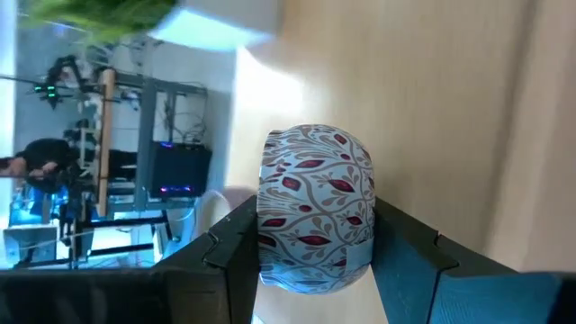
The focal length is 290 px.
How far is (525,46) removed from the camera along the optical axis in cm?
18.2

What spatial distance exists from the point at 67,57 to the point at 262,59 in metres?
3.550

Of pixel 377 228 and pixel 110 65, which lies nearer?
pixel 377 228

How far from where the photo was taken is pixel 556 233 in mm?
169

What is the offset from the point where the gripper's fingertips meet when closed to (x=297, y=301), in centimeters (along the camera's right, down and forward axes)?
(-0.6, 6.5, 6.7)

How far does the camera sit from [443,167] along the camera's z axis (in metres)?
0.110

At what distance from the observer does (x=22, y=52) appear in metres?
2.707

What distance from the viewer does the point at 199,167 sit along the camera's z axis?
8.736ft

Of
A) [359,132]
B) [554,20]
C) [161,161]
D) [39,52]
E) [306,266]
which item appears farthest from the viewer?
[39,52]

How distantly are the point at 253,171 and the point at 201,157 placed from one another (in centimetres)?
256.7

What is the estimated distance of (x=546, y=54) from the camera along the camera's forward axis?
6.87 inches

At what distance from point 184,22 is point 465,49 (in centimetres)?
14.5

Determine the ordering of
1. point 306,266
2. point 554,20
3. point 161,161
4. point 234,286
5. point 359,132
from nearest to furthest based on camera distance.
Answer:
point 234,286, point 306,266, point 359,132, point 554,20, point 161,161

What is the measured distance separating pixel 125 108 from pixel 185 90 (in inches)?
22.51

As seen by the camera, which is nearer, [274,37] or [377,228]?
[377,228]

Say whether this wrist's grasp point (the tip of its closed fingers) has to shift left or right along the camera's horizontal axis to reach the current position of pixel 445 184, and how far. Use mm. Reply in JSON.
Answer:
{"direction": "right", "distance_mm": 48}

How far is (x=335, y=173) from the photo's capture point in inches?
3.54

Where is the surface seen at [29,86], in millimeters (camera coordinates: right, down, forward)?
(-2425, -726, 2681)

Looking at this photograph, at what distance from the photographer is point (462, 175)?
105mm

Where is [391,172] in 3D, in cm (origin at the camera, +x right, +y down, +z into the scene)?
(4.5, 0.3, 12.9)

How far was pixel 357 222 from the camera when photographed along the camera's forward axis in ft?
0.287

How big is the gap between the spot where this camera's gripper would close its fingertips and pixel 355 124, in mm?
58

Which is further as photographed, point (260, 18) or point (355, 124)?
point (260, 18)

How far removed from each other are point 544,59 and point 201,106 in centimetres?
293.3

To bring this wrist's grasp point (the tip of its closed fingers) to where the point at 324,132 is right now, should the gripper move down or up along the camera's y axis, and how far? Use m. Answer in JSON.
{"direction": "up", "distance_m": 0.030}

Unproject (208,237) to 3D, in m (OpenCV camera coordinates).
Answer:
(-0.020, 0.018, 0.073)

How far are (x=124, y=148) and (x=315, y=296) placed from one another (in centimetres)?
282.9
